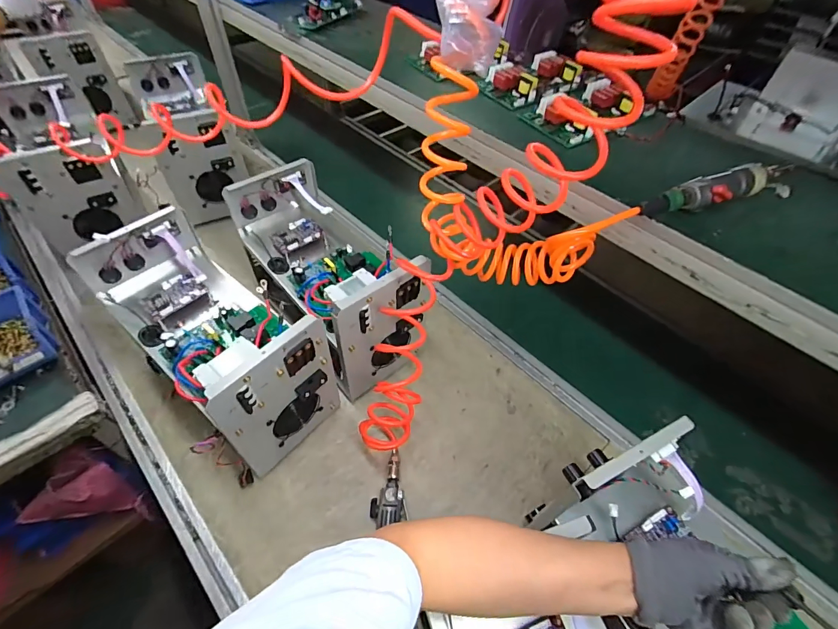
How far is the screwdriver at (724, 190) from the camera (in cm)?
54.1
